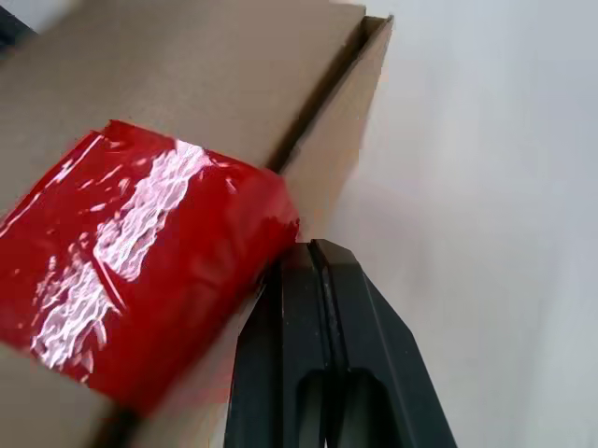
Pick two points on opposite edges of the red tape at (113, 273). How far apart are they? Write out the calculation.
Actual size: about 4.5 cm
Opposite edges: (42, 361), (213, 152)
Size in the image = sqrt((213 - 42)^2 + (361 - 152)^2) = 270 px
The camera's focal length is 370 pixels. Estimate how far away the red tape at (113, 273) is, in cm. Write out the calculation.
Depth = focal length * actual size / size in the image = 370 * 4.5 / 270 = 6.2 cm
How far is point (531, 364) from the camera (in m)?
0.133
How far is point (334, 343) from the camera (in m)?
0.060
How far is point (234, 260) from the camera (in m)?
0.067
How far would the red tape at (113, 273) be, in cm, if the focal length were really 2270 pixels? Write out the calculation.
Depth = focal length * actual size / size in the image = 2270 * 4.5 / 270 = 37.8 cm
